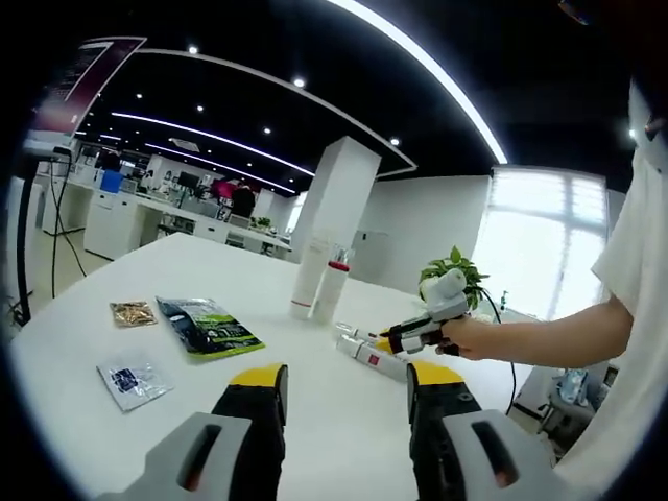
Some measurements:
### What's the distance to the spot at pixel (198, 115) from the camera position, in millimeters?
2923 mm

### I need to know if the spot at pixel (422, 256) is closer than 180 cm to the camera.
No

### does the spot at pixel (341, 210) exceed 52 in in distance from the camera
Yes

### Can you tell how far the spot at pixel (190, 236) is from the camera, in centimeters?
81.3 cm

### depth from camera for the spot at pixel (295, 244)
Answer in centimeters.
314.8 cm

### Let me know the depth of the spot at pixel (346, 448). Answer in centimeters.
13.8 cm

